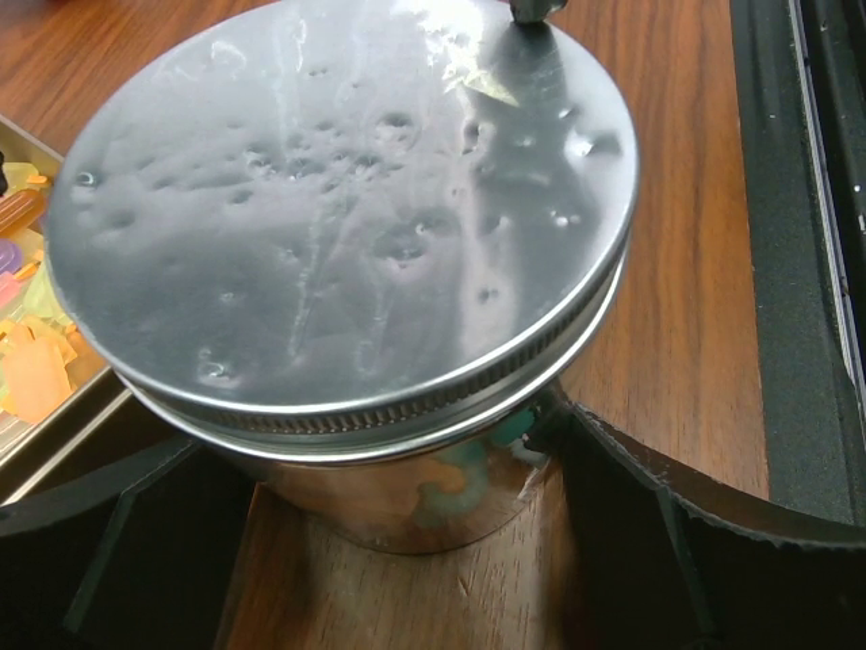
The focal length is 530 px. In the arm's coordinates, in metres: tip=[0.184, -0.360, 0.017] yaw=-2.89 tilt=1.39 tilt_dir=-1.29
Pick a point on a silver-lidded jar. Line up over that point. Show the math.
Silver-lidded jar: pixel (338, 226)
Where the gripper would land: (412, 416)
Gap right in the image: about 0.006 m (as if seen from straight overhead; perspective puts the point's pixel left of the landing spot)
Gap up in the image: about -0.010 m (as if seen from straight overhead; perspective puts the point's pixel above the landing spot)
Image right, in the arm's axes = (cos(yaw), sin(yaw)) = (cos(-2.89), sin(-2.89)) = (-0.969, -0.249)
Image up, in the arm's axes = (-sin(yaw), cos(yaw)) = (0.249, -0.969)
Move = gap right * image right + gap up * image up = 0.006 * (-0.969, -0.249) + (-0.010) * (0.249, -0.969) = (-0.008, 0.008) m
Goal = tip + move = (0.184, -0.360) + (-0.008, 0.008) = (0.176, -0.352) m
Distance to move = sqrt((-0.008)^2 + 0.008^2) = 0.011 m
Lined up already (within 0.02 m)? 0.011 < 0.02, so yes
